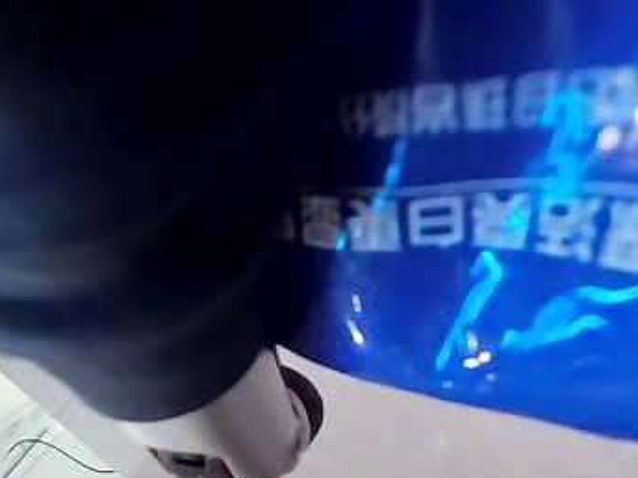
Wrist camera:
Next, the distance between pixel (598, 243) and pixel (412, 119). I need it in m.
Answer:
I'd say 0.039 metres.
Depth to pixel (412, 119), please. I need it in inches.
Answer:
That's 4.2 inches.
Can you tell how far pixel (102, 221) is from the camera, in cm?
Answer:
The camera is 7.3 centimetres from pixel (102, 221).
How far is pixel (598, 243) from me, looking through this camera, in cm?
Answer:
Pixel (598, 243) sits about 9.9 centimetres away.
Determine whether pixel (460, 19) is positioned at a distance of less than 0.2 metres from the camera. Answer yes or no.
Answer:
Yes
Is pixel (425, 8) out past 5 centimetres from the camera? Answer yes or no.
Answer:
Yes
